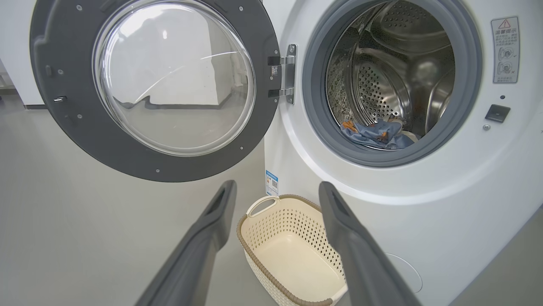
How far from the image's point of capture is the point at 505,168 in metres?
0.26

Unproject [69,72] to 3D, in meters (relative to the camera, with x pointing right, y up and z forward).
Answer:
(-0.313, 0.125, 0.313)

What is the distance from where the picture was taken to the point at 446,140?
319 millimetres

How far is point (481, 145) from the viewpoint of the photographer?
283 mm

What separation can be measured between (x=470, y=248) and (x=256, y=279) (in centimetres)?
43.4

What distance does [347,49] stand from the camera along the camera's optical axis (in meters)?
0.60

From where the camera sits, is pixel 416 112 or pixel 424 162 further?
pixel 416 112

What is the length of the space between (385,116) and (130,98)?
68.1 cm

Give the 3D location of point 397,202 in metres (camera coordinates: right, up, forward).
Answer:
(0.243, -0.095, 0.396)

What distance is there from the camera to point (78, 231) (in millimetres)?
612

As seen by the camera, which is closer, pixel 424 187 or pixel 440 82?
pixel 424 187

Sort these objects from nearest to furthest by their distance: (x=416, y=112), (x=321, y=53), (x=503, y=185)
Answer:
(x=503, y=185) < (x=321, y=53) < (x=416, y=112)

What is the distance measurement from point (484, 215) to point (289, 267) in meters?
0.42

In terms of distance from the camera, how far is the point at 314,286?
1.650ft

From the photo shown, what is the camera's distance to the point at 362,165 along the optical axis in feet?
1.46

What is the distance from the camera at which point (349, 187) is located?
48.2cm

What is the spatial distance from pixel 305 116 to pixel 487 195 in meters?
0.35

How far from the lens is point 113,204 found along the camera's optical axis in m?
0.72

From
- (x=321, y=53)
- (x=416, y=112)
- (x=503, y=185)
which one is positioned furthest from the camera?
(x=416, y=112)

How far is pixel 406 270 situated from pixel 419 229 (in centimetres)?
11.2

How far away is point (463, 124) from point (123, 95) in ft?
1.77

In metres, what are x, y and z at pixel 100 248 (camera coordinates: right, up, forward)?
(-0.474, -0.269, 0.569)

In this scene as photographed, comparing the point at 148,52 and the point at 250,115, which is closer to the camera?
the point at 148,52
